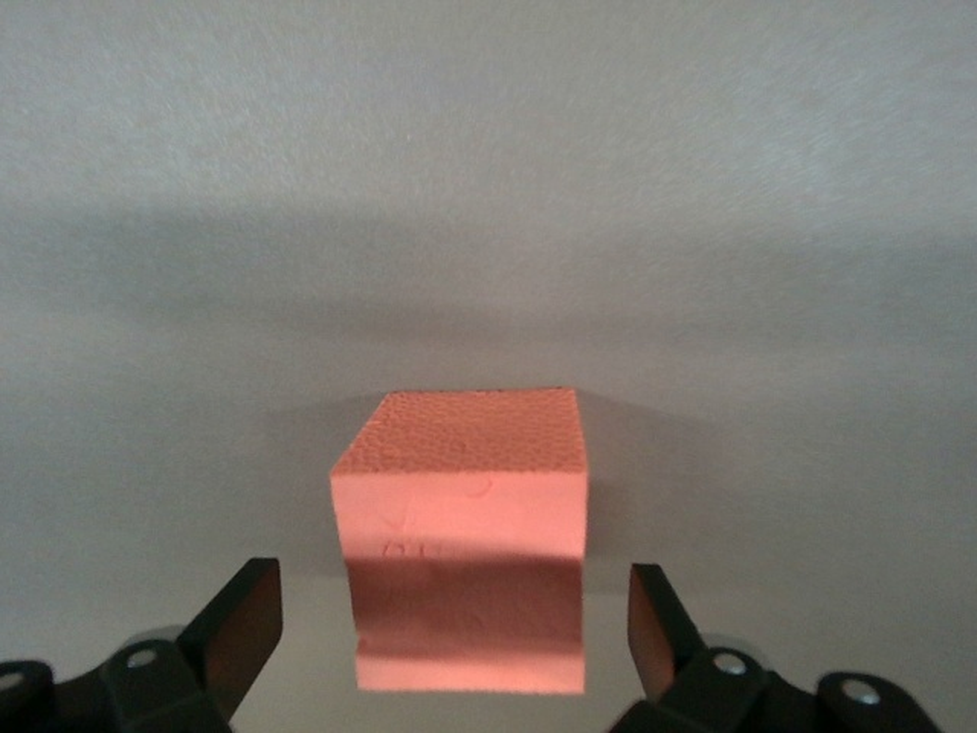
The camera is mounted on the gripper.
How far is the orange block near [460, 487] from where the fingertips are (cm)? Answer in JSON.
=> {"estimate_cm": 5.0}
